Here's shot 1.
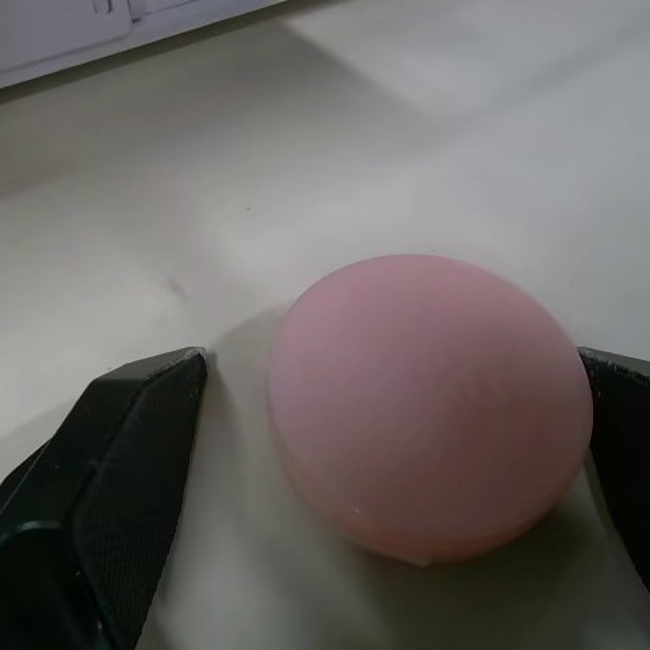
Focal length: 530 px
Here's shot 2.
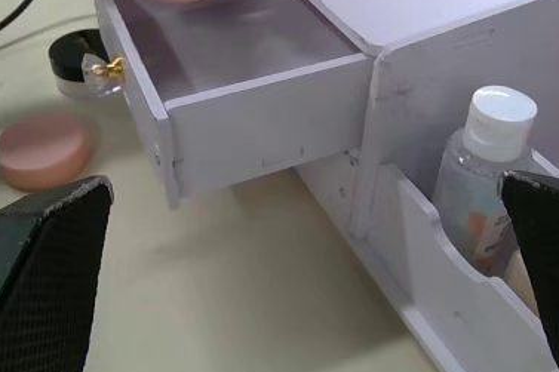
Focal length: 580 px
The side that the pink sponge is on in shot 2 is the left.
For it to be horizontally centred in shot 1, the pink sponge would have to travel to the left.
